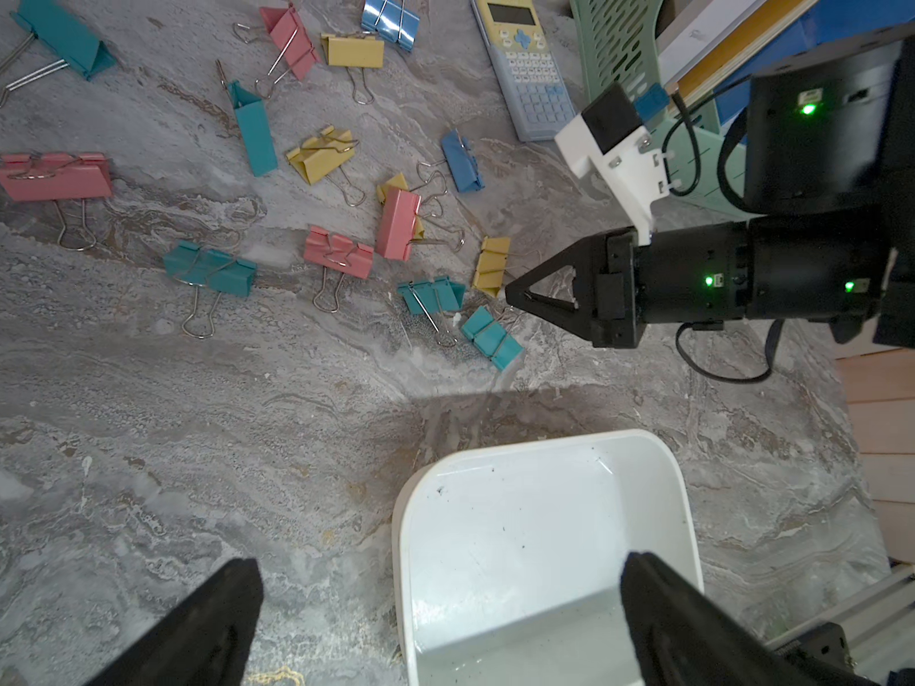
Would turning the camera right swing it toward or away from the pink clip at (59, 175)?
Away from.
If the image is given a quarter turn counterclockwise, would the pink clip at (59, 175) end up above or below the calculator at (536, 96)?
Below.
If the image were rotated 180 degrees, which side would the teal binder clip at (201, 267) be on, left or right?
Right.
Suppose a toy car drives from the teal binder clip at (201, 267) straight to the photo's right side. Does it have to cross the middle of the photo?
Yes.
